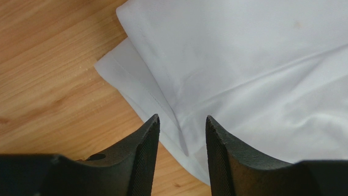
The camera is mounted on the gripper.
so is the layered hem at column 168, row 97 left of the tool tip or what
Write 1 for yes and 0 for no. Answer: 1
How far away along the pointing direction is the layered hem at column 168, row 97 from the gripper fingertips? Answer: That'd be 4.3 cm.
